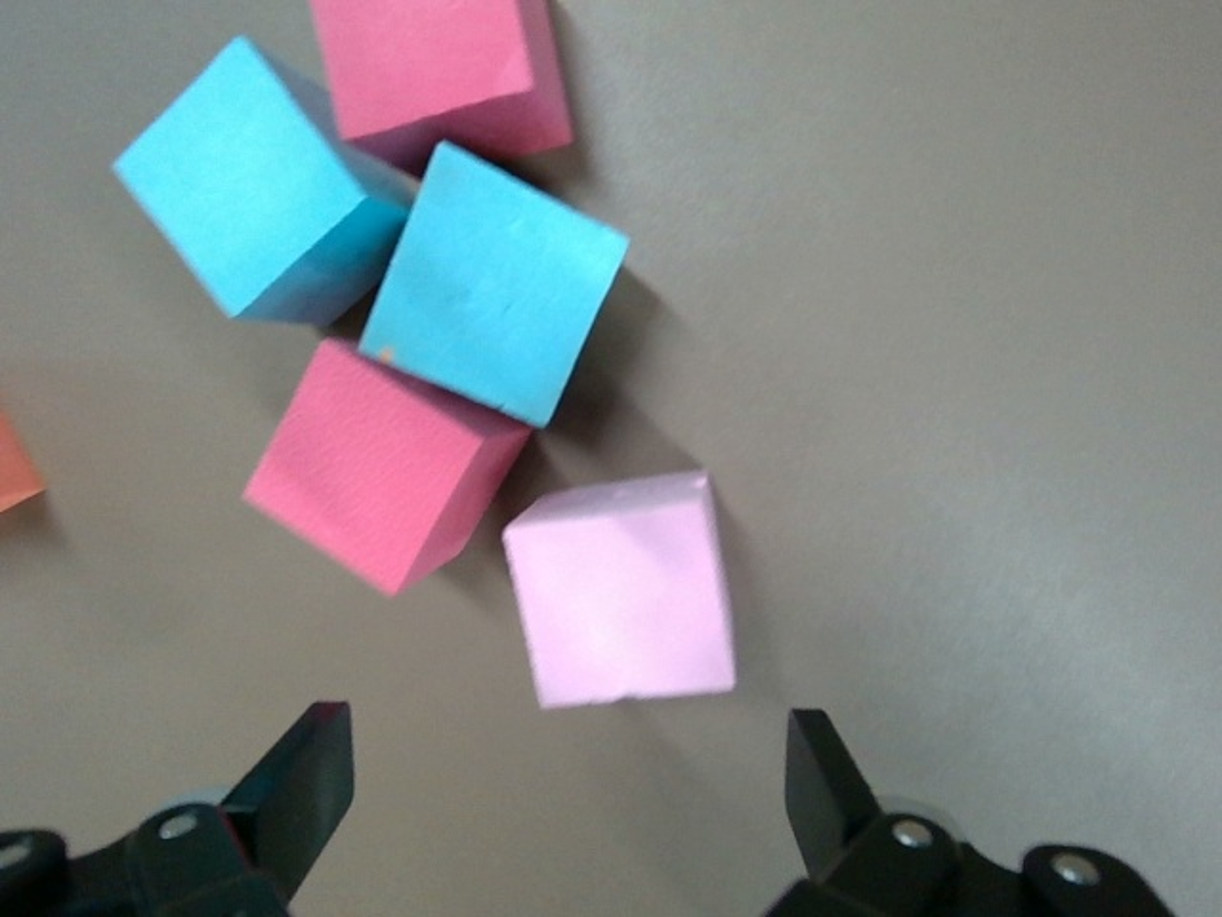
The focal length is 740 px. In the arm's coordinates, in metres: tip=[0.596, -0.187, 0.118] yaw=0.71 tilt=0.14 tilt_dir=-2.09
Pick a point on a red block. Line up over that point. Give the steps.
Red block: pixel (382, 469)
Where the gripper would land: (610, 641)
Gap right in the image ≈ -0.070 m
Gap up in the image ≈ 0.054 m
Image right, in the arm's axes = (cos(yaw), sin(yaw)) = (cos(0.71), sin(0.71)) = (0.758, 0.652)
Image up, in the arm's axes = (-sin(yaw), cos(yaw)) = (-0.652, 0.758)
Move = gap right × image right + gap up × image up = -0.070 × (0.758, 0.652) + 0.054 × (-0.652, 0.758) = (-0.088, -0.005) m
New position = tip + move = (0.596, -0.187) + (-0.088, -0.005) = (0.508, -0.192) m
Distance to move = √((-0.088)² + (-0.005)²) = 0.088 m
Already lined up (within 0.02 m)? 0.088 ≥ 0.02, so no
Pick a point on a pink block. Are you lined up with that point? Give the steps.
Pink block: pixel (625, 589)
Where the gripper would land: (610, 641)
Gap right in the image ≈ 0.005 m
Gap up in the image ≈ 0.017 m
Image right, in the arm's axes = (cos(yaw), sin(yaw)) = (cos(0.71), sin(0.71)) = (0.758, 0.652)
Image up, in the arm's axes = (-sin(yaw), cos(yaw)) = (-0.652, 0.758)
Move = gap right × image right + gap up × image up = 0.005 × (0.758, 0.652) + 0.017 × (-0.652, 0.758) = (-0.007, 0.016) m
New position = tip + move = (0.596, -0.187) + (-0.007, 0.016) = (0.589, -0.171) m
Distance to move = √((-0.007)² + 0.016²) = 0.017 m
Lined up (within 0.02 m)? 0.017 < 0.02, so yes
